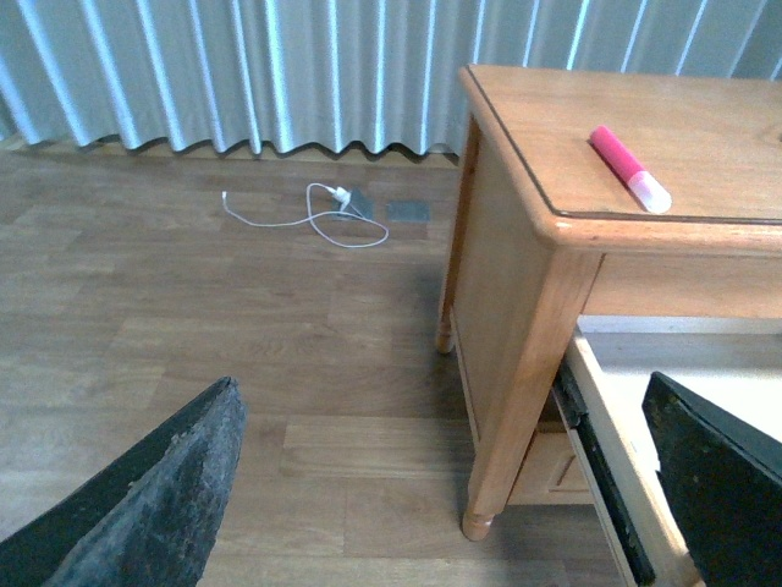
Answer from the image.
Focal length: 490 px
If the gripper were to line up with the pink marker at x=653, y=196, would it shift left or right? Confirmed: right.
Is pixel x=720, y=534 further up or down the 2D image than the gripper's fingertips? In the 2D image, pixel x=720, y=534 appears further down.
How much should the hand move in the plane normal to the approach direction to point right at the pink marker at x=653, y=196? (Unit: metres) Move the gripper 0.170 metres right and 0.034 metres down.
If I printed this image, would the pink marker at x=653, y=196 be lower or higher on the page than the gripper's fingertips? In the image, the pink marker at x=653, y=196 appears higher than the gripper's fingertips.
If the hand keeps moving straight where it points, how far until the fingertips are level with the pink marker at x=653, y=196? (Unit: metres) I'd say 0.243 metres.
